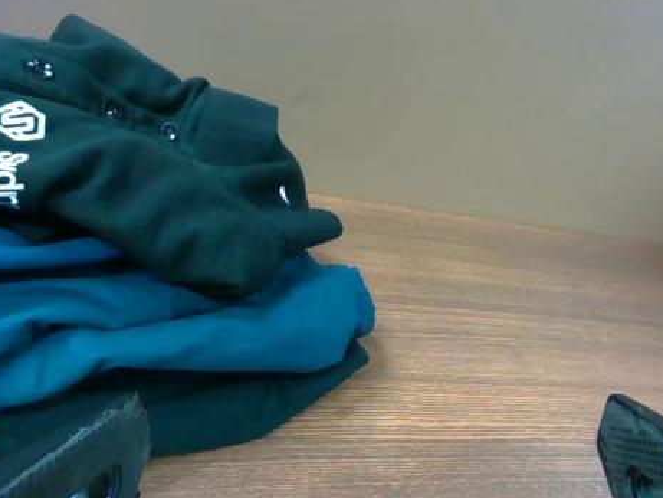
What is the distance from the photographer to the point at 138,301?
0.246 metres

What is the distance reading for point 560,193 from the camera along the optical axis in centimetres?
65.5

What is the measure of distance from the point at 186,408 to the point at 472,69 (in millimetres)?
492

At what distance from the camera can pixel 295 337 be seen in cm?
27.5

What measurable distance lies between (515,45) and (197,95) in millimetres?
395

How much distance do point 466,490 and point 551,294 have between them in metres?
0.299

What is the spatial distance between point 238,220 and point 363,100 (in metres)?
0.346

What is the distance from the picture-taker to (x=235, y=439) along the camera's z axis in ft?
0.910

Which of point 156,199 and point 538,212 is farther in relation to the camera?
point 538,212

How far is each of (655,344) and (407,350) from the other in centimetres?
28.7

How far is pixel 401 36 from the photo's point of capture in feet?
1.734

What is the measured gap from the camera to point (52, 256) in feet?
0.760

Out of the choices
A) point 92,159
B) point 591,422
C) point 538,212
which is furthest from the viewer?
point 538,212

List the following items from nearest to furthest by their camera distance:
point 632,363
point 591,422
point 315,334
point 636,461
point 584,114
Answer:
point 636,461 < point 315,334 < point 591,422 < point 632,363 < point 584,114

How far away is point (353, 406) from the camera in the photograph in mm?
322

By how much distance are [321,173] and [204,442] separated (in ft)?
1.332

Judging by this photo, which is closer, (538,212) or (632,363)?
(632,363)

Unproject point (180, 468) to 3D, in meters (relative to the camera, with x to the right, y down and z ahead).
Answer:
(-0.083, 0.121, 0.264)

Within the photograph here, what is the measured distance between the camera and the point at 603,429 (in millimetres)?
89

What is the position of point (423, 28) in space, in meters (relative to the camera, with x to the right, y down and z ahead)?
(0.105, -0.252, 0.525)

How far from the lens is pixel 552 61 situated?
0.553m

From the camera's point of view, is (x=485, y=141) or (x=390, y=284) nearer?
(x=390, y=284)

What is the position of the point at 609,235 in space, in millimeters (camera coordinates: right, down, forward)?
(442, -22, 702)
